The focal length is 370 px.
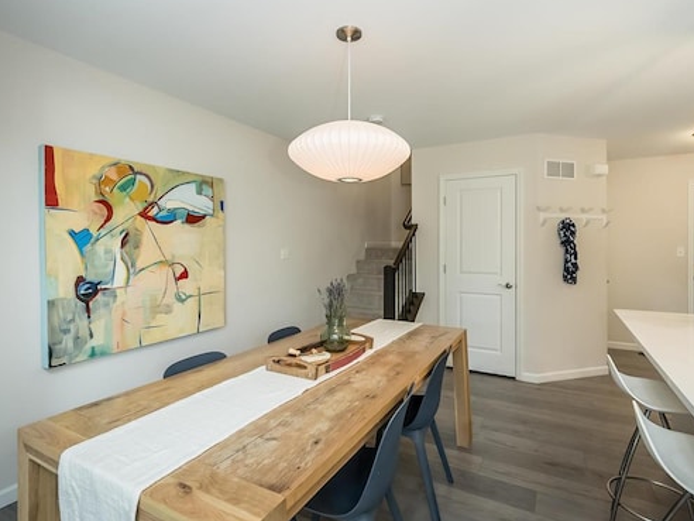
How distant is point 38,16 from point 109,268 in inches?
50.8

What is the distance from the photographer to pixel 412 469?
219cm

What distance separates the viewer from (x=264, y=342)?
3.56 meters

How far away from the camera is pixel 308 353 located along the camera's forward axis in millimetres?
1831

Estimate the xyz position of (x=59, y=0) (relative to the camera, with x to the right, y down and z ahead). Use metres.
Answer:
(-1.25, -1.14, 1.70)

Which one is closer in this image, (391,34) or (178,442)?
(178,442)

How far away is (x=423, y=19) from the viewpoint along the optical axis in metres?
1.70

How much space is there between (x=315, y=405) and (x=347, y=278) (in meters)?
3.32

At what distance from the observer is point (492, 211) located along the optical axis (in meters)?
3.66

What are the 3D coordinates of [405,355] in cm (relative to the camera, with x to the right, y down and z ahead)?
(32, 50, 192)

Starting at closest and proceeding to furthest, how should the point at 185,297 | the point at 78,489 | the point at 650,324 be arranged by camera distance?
the point at 78,489 → the point at 650,324 → the point at 185,297

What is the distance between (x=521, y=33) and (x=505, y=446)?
2.45 m

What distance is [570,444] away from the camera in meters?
2.38

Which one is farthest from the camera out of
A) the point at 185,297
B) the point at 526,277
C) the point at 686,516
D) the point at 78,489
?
the point at 526,277

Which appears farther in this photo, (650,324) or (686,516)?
(650,324)

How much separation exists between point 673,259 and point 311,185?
4278 mm

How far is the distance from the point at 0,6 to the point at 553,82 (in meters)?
2.97

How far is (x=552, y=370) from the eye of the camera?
351 cm

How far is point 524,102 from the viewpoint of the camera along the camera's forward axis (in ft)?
8.74

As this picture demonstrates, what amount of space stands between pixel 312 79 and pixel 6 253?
1905mm

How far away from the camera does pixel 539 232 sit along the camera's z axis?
11.4ft

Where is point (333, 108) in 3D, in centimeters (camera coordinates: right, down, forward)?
(-9, -118, 284)

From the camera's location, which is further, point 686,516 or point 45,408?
point 45,408
